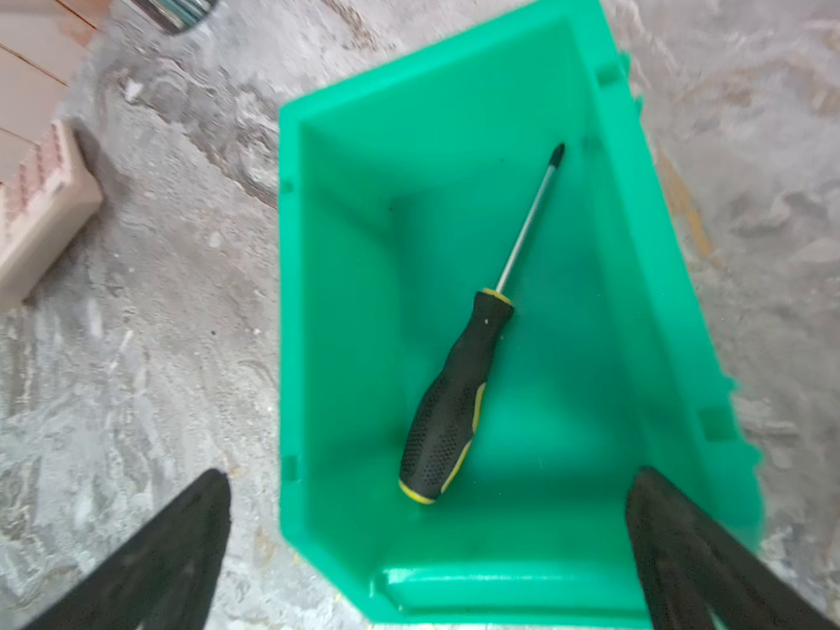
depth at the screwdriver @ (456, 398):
0.170 metres.
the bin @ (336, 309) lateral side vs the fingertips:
Left.
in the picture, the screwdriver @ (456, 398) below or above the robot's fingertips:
Above.
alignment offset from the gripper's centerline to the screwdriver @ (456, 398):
Right 0.007 metres / down 0.036 metres.
